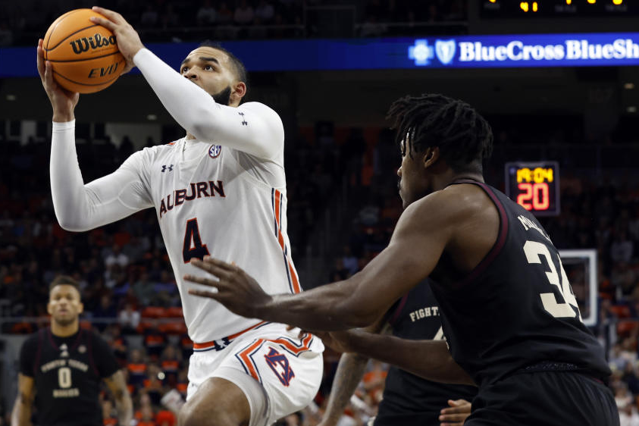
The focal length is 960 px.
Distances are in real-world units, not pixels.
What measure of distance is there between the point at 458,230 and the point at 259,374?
1257mm

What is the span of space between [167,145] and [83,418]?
343 centimetres

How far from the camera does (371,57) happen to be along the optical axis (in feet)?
60.9

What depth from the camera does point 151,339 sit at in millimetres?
15902

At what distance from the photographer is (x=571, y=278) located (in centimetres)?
1455

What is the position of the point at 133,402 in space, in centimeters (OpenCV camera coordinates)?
(-272, 278, 1401)

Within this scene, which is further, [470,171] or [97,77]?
[97,77]

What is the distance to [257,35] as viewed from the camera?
62.9 feet

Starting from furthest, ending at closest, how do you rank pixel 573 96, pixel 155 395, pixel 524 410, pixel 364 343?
pixel 573 96 → pixel 155 395 → pixel 364 343 → pixel 524 410

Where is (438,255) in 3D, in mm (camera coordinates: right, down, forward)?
(372, 134, 3009)

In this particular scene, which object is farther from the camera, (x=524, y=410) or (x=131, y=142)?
(x=131, y=142)

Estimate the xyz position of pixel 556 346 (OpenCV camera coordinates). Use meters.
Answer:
(0.76, 0.43, 3.08)

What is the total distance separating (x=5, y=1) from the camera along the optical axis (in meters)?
20.7

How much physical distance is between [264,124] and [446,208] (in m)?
1.26

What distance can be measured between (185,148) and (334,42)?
14.6 meters

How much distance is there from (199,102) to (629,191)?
55.0 ft

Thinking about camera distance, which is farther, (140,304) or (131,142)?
(131,142)

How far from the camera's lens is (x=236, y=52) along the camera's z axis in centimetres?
1899

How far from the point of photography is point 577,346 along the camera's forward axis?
10.3 ft

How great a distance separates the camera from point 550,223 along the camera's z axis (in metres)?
18.5

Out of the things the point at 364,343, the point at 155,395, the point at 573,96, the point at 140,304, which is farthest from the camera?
the point at 573,96

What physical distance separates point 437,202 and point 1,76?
17.9 m

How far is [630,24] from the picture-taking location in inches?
653
